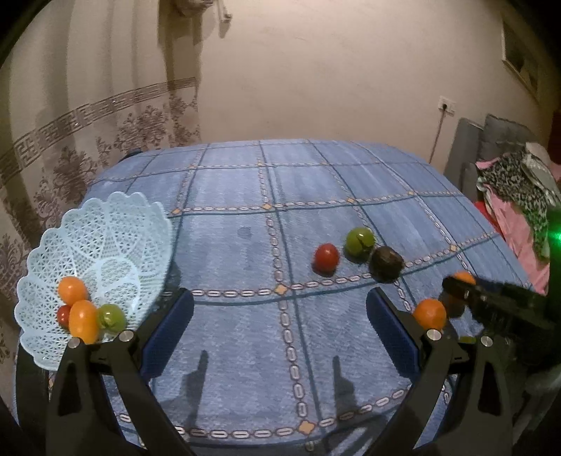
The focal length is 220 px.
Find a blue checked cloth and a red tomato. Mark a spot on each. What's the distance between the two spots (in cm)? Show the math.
Blue checked cloth: at (279, 364), depth ≈ 14.8 cm
Red tomato: at (326, 259), depth ≈ 20.8 cm
Gap in the image plane ≈ 9.1 cm
Depth gap = 20.8 - 14.8 = 6.0 cm
Distance = sqrt(gap in the image plane^2 + depth gap^2) = sqrt(9.1^2 + 6.0^2) = 10.9 cm
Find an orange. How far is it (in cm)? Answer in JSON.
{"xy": [429, 314], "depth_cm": 14.4}
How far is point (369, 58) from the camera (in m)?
0.810
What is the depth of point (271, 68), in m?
0.857
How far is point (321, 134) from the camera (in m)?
1.109
